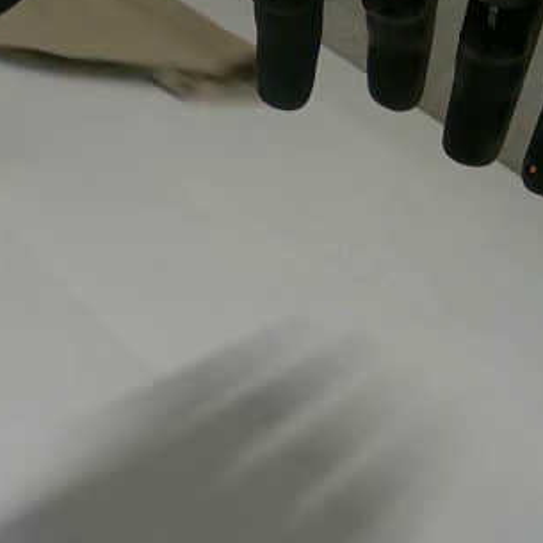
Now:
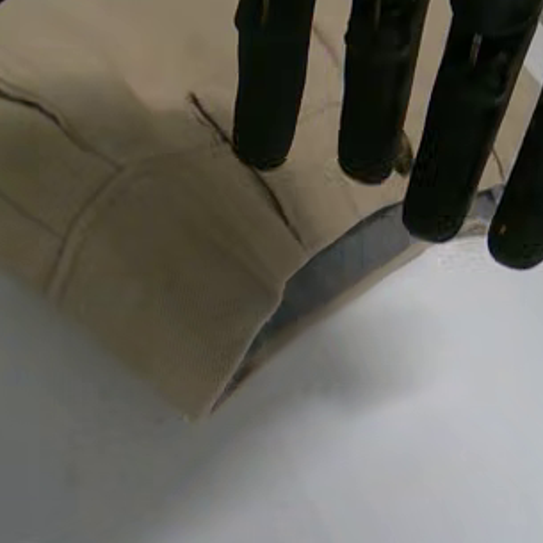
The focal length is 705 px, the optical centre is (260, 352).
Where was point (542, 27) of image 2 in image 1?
hidden
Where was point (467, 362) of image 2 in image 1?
[502, 465]
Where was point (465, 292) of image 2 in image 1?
[472, 402]
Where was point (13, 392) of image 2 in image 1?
out of view
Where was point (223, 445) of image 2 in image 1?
out of view
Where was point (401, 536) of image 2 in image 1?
out of view
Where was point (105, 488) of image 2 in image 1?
out of view
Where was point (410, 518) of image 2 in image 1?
out of view
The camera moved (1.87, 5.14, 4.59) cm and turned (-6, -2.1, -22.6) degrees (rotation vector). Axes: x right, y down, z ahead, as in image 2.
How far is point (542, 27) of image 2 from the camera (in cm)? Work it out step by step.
Match in image 1: hidden, so can't triangulate
Estimated depth: about 63.0 cm
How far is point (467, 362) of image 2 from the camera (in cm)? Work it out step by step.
Match in image 1: (502, 465)
Lens distortion: small
Without the rotation = (502, 465) rotated by (6, 2.1, 22.6) degrees = (478, 481)
Shift in y = 481 - 362 = 119 px
Pixels from centre = 481 - 352 = 129 px
Depth = (focal length * move down - pixels from centre * move ahead) / shift = (705 * 5.14 - 129 * 4.59) / 119 = (3623.7 - 592.11) / 119 = 3031.59 / 119 = 25.5 cm
